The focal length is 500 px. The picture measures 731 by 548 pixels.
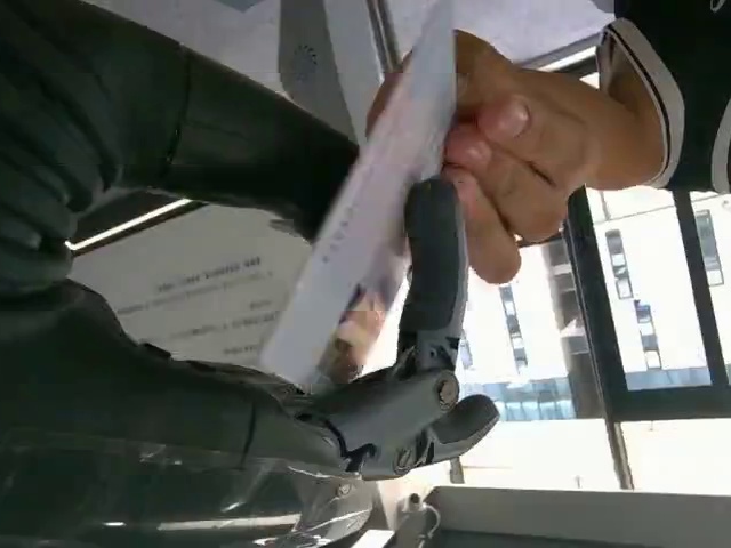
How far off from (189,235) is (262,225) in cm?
82.8

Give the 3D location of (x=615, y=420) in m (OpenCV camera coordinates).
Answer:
(1.774, 1.046, 3.335)

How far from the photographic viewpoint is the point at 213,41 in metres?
2.186

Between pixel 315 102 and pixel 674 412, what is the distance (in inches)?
124.22

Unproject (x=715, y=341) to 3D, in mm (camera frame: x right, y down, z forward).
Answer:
(2246, 437, 2944)

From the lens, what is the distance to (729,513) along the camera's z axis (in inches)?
100.80

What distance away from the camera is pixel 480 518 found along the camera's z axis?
3.586 meters

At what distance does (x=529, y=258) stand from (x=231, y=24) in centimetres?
260.9

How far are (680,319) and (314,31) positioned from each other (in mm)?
2980

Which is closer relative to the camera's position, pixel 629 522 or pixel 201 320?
pixel 629 522

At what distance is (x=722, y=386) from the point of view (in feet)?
9.633

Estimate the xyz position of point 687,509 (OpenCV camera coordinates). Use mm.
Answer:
(1891, 1393, 2703)

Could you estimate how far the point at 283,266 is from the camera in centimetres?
355.5

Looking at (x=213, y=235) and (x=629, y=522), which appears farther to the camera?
(x=213, y=235)

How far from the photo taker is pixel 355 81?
131.2cm

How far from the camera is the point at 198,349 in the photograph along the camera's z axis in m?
4.198

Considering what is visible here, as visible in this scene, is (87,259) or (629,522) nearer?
(629,522)

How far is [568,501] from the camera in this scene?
10.429 feet

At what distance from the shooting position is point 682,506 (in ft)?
8.925

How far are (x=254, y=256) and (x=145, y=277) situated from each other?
1371mm

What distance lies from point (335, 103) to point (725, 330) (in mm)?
2974
